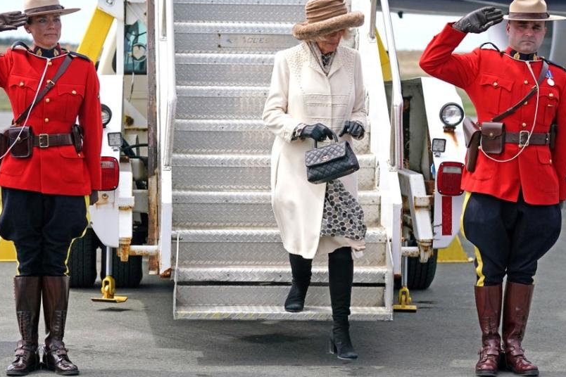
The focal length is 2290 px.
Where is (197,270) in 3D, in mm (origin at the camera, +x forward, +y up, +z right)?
(12773, -457, -477)

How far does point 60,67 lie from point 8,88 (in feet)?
0.97

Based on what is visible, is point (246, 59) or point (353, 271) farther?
point (246, 59)

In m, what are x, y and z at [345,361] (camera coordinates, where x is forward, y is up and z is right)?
(12.30, -0.93, 0.33)

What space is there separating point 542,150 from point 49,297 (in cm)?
267

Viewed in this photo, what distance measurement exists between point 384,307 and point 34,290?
207 cm

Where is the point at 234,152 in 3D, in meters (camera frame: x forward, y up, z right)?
(14.72, 0.23, -0.31)

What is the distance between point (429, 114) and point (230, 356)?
4.40 meters

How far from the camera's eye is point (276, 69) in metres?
12.4

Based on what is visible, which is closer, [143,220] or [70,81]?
[70,81]

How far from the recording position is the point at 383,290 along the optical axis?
12868 mm

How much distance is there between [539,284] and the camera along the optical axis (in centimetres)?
1732

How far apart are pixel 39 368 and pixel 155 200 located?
2868mm

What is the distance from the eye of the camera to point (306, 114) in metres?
12.3

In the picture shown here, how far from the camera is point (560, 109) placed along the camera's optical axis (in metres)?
12.0

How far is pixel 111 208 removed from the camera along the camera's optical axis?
14609mm

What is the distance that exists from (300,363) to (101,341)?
1.55 meters

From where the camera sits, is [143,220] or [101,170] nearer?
[101,170]

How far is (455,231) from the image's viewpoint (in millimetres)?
15583

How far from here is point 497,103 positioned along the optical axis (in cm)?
1192

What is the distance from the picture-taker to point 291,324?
1429 centimetres
